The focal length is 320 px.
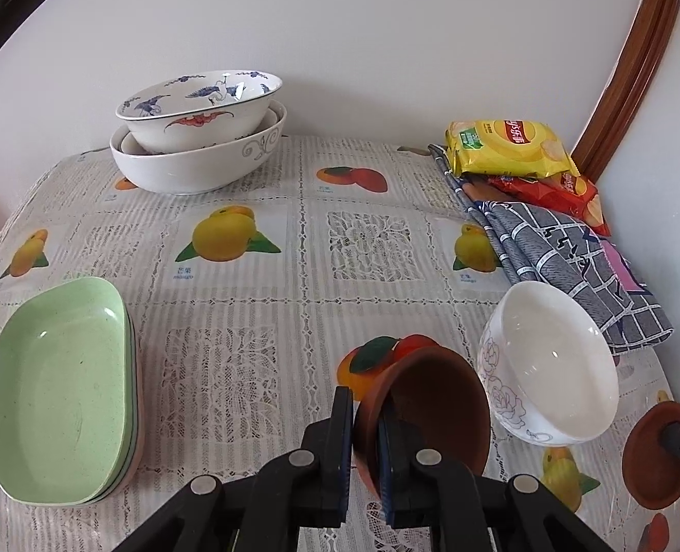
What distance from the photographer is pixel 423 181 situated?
1.275 ft

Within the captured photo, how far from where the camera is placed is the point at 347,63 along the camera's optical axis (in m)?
0.367

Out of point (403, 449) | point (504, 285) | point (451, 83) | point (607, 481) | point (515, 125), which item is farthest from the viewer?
point (451, 83)

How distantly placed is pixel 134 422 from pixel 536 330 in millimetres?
277

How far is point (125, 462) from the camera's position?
0.358 ft

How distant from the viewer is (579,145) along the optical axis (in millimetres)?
477

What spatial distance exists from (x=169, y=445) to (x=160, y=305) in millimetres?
103

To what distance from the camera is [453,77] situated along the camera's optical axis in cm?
39.2

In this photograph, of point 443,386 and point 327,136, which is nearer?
point 443,386

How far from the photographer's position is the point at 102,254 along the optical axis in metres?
0.229

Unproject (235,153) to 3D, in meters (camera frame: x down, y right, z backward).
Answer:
(-0.110, -0.092, -0.254)

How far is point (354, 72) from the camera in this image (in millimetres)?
378

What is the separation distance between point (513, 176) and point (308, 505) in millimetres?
457

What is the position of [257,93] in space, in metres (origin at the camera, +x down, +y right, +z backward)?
(-0.220, -0.100, -0.324)

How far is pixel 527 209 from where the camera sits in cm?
31.1

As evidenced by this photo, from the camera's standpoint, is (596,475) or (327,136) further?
(327,136)

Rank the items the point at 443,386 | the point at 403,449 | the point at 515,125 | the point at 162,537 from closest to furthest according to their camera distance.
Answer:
the point at 162,537 < the point at 403,449 < the point at 443,386 < the point at 515,125

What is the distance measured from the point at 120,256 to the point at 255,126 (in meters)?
0.180

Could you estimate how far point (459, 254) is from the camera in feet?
0.983

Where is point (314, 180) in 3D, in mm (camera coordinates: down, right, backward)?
(-106, -29, -340)

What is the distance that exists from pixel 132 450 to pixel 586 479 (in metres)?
0.318

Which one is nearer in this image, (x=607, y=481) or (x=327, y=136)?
(x=607, y=481)

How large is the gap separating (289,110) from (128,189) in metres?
0.241
